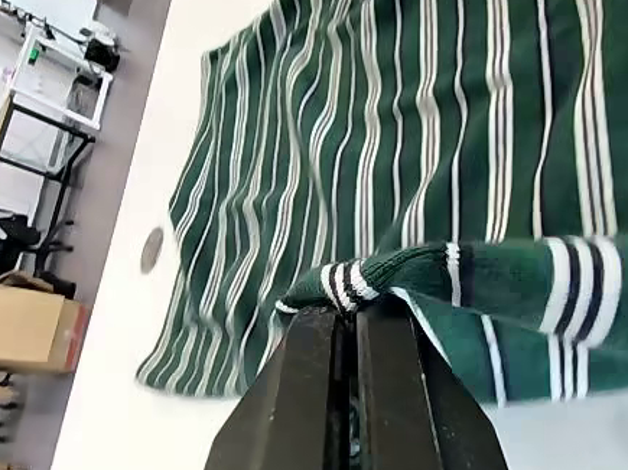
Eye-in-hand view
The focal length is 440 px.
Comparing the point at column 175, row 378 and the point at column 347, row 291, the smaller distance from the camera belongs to the point at column 347, row 291.
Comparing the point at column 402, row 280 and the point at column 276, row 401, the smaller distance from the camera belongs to the point at column 276, row 401.
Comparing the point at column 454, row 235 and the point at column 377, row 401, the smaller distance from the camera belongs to the point at column 377, row 401.
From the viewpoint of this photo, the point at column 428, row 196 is 19.4 centimeters away.
